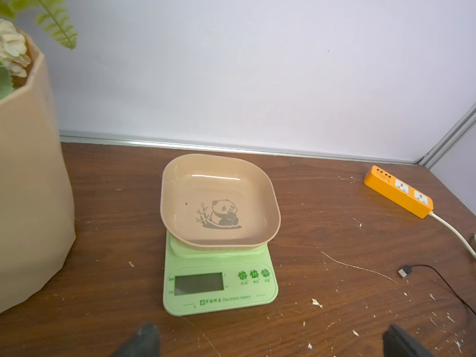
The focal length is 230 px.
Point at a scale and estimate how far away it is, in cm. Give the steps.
Position in the image: (219, 271)
Edge pixels: (219, 156), (223, 309)
Size in pixels = sqrt((223 - 219)^2 + (309 - 156)^2) = 153 px
True size: about 19.3 cm
Distance from the camera = focal length * true size / size in pixels = 230 * 19.3 / 153 = 29.0 cm
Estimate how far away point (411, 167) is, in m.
0.727
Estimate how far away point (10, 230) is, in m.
0.163
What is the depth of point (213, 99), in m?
0.421
